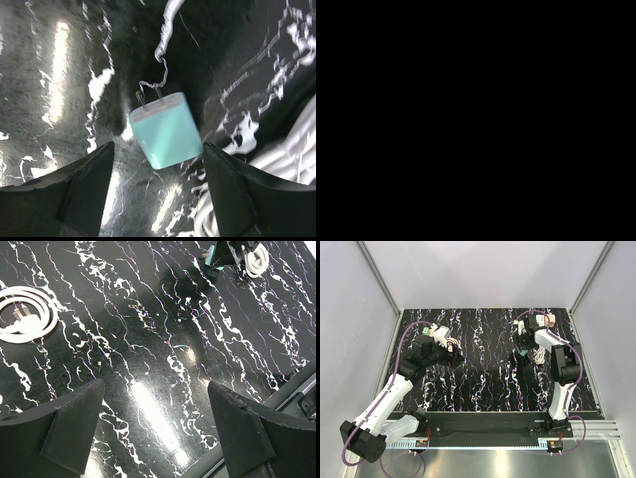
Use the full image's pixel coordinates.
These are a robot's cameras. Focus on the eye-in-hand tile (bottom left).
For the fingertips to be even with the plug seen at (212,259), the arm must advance 36.1 centimeters.
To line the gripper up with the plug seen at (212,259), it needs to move 11.7 centimeters right.
